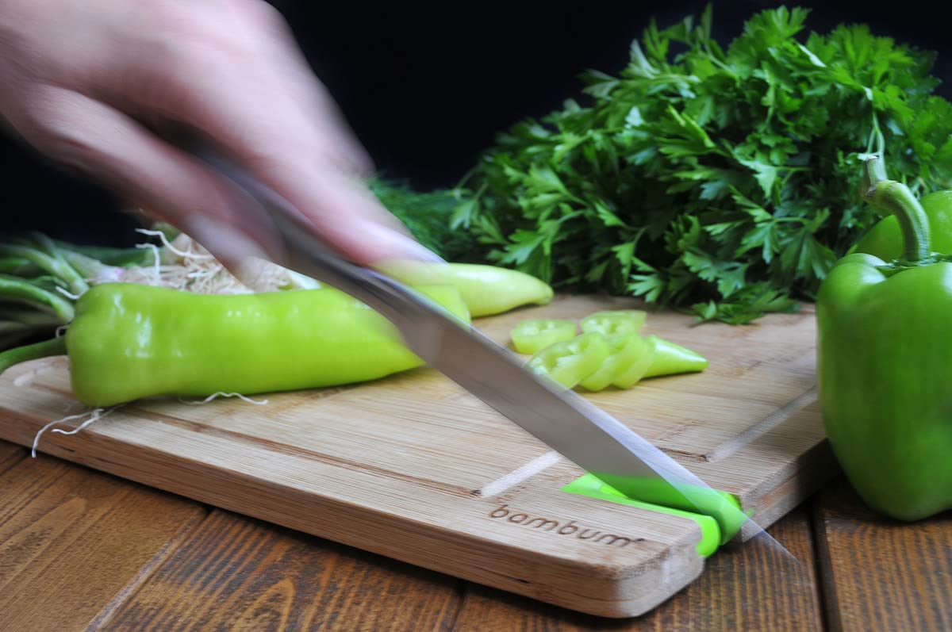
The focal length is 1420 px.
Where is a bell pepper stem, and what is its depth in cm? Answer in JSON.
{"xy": [900, 208], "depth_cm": 52.9}
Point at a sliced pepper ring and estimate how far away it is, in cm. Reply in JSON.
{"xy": [570, 359], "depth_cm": 62.5}
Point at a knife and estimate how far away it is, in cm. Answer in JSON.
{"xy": [494, 371], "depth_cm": 47.7}
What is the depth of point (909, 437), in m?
0.498
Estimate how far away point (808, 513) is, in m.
0.524
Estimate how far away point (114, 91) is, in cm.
47.1
